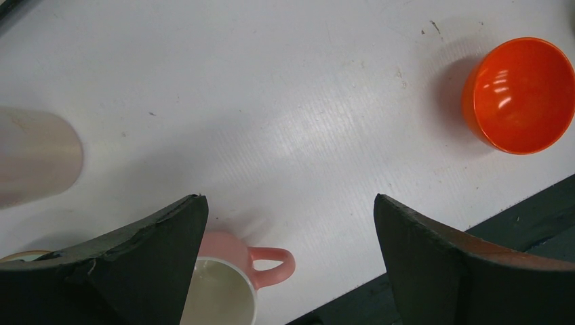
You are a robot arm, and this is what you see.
- Is the pink cup at 208,304 inside 7 cm of the manipulator's finger tips? (yes/no)
- no
- Tell me the gap between the fingertips and the glossy red-orange bowl at 518,99. In cm, please.
- 31.1 cm
